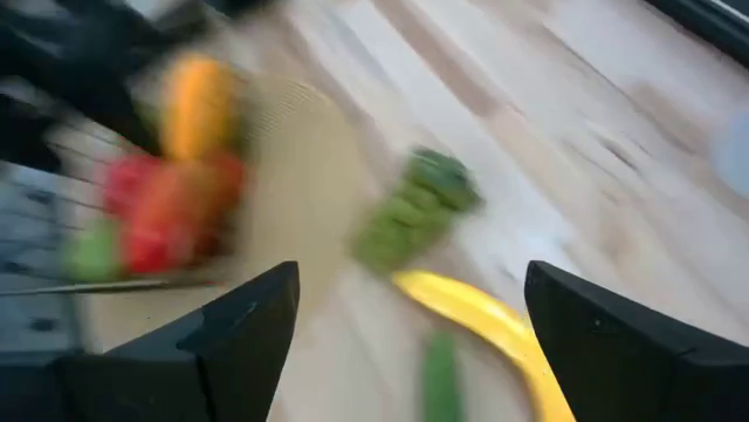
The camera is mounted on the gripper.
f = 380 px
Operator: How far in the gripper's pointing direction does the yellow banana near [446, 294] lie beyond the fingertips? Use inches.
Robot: 7.3
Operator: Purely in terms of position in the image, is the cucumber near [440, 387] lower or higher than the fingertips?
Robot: lower
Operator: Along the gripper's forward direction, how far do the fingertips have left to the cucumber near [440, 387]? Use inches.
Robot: 5.4
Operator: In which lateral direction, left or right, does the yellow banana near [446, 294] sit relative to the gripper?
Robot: right
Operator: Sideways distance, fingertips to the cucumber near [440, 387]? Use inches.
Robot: right by 1.5
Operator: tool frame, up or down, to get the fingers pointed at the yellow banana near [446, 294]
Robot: down
